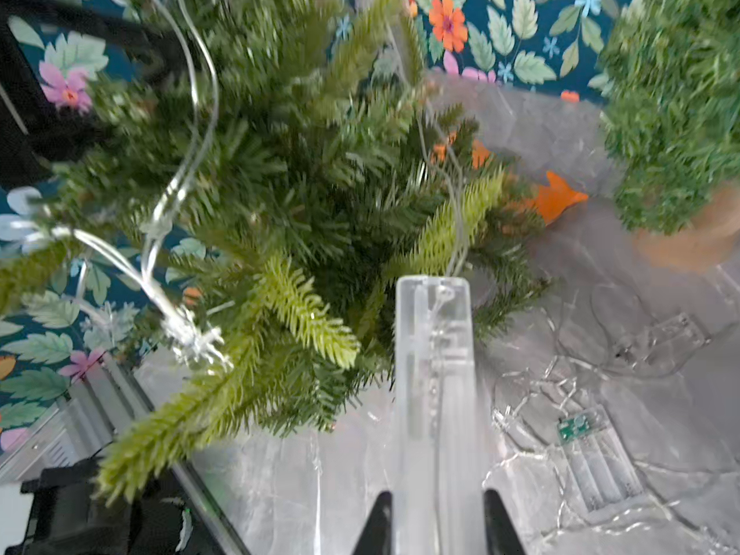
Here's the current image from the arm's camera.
Operator: How far into the scene is the lidless battery holder @ column 595, row 460, counting from the camera?
A. 7.8 cm
B. 32.9 cm
C. 16.1 cm
D. 67.2 cm
Robot: B
Operator: The spot at column 302, row 417 and the spot at column 483, row 15: which is further from the camera?
A. the spot at column 483, row 15
B. the spot at column 302, row 417
Robot: A
Operator: Could you figure out which of the spot at column 628, row 80 and the spot at column 469, row 474 is farther away?
A. the spot at column 628, row 80
B. the spot at column 469, row 474
Robot: A
Operator: Estimate how far from the lens the spot at column 572, row 137 is.
A. 29.4 cm
B. 55.0 cm
Robot: B
Operator: Guess how far the spot at column 322, row 182 is from the lens.
A. 9.2 cm
B. 13.9 cm
C. 21.1 cm
Robot: C
